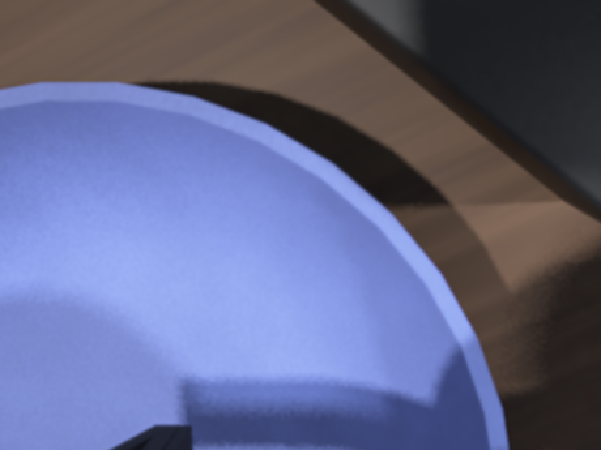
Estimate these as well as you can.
how far in front of the tool tip is the bowl at (205, 313), along the approach
I need it in centimetres.
=> 2.0 cm
how far in front of the tool tip is point (408, 105), along the approach
I need it in centimetres.
=> 2.4 cm
how much sideways and how much vertical for the gripper to target the bowl at (205, 313)
I need it in centimetres.
=> 5.0 cm to the left / 1.9 cm up
What two moves in the plane perpendicular to the gripper's axis would put the TCP in line with point (408, 105)? I need it in centimetres.
=> 0.9 cm to the left / 6.1 cm up
